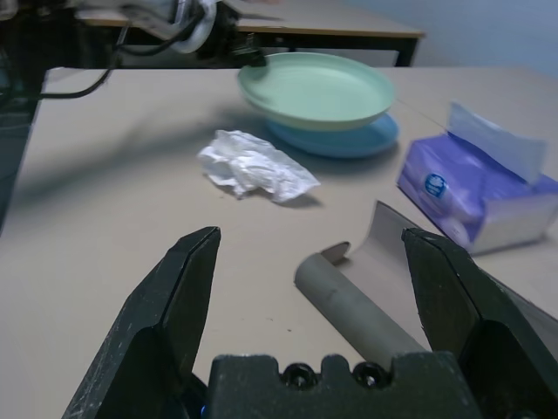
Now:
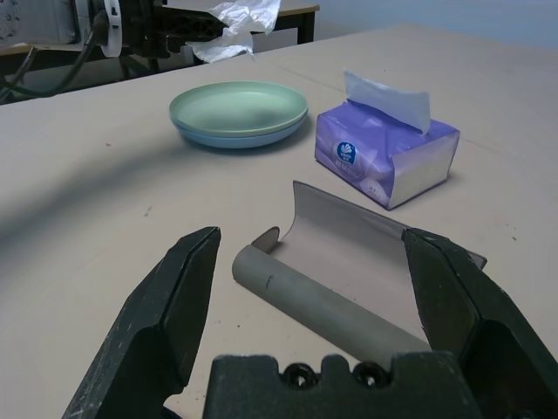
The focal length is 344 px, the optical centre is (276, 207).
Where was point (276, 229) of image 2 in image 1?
[347, 244]
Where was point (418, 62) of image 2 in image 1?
[528, 109]
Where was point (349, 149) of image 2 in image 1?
[439, 183]
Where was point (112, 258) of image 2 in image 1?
[184, 231]
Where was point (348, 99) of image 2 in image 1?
[448, 132]
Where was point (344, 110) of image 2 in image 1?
[442, 142]
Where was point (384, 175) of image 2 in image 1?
[471, 219]
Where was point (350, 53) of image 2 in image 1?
[453, 86]
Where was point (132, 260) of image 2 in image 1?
hidden
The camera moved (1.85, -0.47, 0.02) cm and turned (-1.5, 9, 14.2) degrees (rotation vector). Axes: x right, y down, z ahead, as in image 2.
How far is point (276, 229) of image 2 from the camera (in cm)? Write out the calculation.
Match in image 1: (347, 244)
Lens distortion: small
With the camera's turn undone = (347, 244) rotated by (1.5, -9, -14.2) degrees = (298, 223)
Disparity in x = 298 - 276 = 22 px
Pixels from centre = 298 - 276 = 22 px
Depth = (focal length * move right - pixels from centre * move ahead) / disparity = (344 * 1.85 - 22 * 0.02) / 22 = (636.4 - 0.44) / 22 = 635.96 / 22 = 28.9 cm
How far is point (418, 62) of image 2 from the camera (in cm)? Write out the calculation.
Match in image 1: (528, 109)
Lens distortion: small
With the camera's turn undone = (528, 109) rotated by (1.5, -9, -14.2) degrees = (426, 60)
Disparity in x = 426 - 418 = 8 px, too small to triangulate
Estimated depth ≈ 74.9 cm
